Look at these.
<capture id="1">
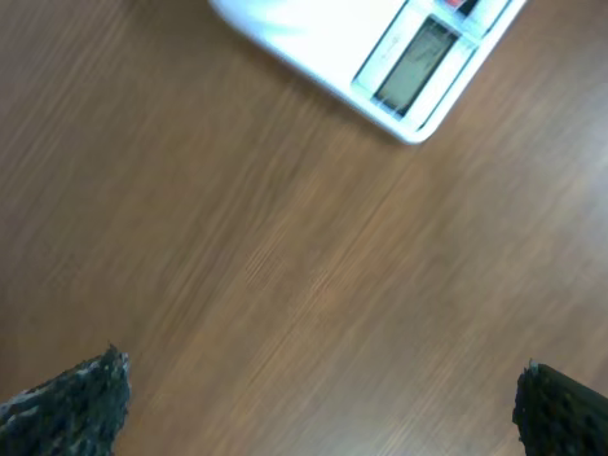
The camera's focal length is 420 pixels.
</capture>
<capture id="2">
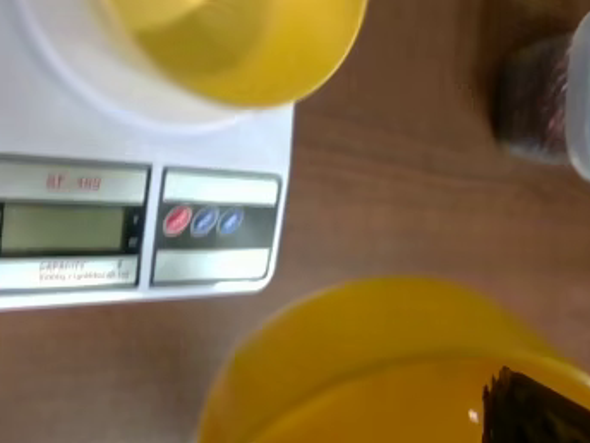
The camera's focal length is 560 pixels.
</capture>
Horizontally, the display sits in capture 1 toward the right.
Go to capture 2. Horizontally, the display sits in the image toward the left.
